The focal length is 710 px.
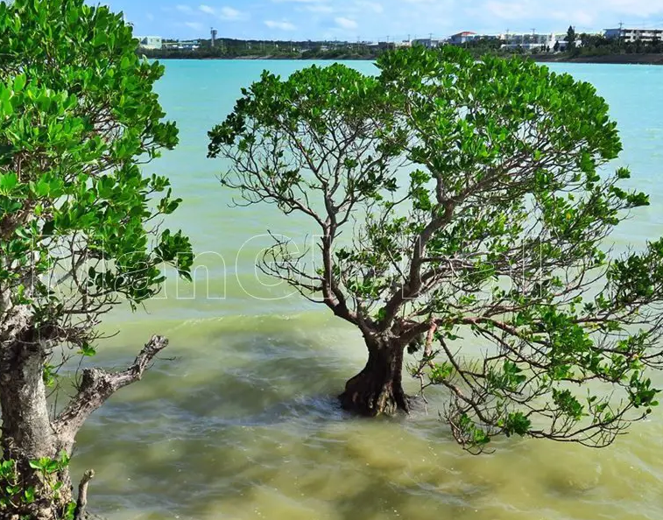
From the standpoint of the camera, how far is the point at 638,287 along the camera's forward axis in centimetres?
814

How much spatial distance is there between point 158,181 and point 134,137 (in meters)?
0.59

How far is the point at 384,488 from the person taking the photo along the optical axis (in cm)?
853

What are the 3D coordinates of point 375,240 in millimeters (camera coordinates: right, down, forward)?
(620, -281, 10173)

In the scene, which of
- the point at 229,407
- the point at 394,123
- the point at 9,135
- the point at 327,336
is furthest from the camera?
the point at 327,336

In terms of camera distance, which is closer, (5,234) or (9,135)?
(9,135)

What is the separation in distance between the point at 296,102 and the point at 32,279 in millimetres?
4735

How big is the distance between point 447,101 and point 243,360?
6551mm

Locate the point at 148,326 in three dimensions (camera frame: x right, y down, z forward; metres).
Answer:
(-3.63, 1.33, 13.79)

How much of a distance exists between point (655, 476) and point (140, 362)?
6783mm

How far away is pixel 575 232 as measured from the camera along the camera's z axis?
27.9ft

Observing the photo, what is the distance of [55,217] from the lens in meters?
4.10

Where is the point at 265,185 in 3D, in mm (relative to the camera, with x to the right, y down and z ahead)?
(-900, -1021, 9616)

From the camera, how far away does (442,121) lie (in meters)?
6.87

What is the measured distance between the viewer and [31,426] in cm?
563

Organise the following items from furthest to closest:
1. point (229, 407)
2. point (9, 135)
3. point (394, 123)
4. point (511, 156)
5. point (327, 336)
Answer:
point (327, 336) > point (229, 407) > point (394, 123) > point (511, 156) > point (9, 135)

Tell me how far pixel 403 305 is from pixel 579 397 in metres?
3.80

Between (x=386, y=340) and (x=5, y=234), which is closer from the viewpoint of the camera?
(x=5, y=234)

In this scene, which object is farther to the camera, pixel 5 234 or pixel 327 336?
pixel 327 336

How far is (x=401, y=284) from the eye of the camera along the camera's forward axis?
31.1ft

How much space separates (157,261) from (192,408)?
584 centimetres

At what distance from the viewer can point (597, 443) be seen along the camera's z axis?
31.8ft

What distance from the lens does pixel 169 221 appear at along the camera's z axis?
21772 mm
